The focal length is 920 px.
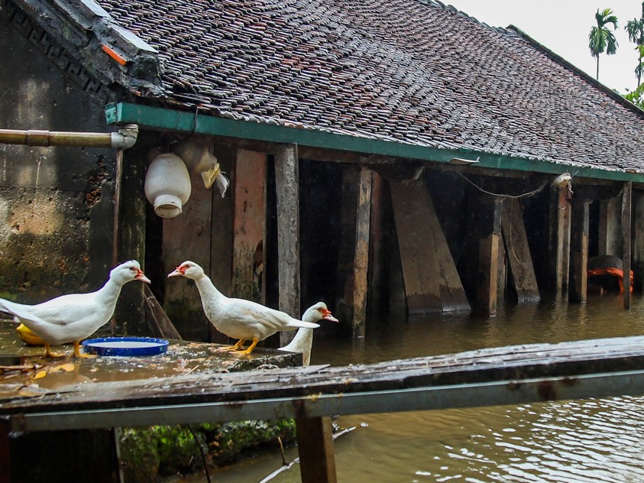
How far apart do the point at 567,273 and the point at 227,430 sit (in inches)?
446

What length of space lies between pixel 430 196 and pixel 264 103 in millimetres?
5752

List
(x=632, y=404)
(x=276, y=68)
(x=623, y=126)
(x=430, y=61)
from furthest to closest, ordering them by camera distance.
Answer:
(x=623, y=126) > (x=430, y=61) > (x=276, y=68) > (x=632, y=404)

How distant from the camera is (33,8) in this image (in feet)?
28.3

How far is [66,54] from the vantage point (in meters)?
8.59

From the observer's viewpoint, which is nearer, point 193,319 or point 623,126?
point 193,319

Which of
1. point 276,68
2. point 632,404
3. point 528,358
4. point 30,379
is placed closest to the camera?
point 528,358

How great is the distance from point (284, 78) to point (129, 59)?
231 cm

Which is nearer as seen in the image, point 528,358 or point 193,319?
point 528,358

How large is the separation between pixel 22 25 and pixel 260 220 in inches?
108

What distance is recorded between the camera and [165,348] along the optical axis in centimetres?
574

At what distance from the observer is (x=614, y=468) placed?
15.7 ft

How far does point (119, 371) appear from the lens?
16.4ft

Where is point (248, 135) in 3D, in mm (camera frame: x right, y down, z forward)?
(-618, -920, 8403)

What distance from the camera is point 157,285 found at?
883cm

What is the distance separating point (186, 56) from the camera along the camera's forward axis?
8.95 meters

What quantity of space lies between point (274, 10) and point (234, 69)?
3145 millimetres

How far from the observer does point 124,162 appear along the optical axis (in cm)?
831

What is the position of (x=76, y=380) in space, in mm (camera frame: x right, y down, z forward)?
(-1162, 676, 4627)

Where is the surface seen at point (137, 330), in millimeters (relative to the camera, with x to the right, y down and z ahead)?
(-1536, 769, 8118)

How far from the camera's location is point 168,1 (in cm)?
1018

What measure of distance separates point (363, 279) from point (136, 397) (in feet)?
23.5
